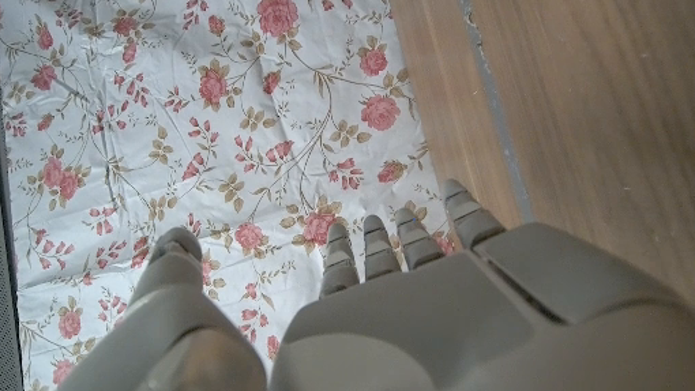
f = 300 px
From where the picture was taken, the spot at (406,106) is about 20.7 in away.
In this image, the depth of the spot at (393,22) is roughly 21.5 in.
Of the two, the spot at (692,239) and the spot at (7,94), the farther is the spot at (7,94).
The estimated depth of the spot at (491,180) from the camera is 11.1 in.
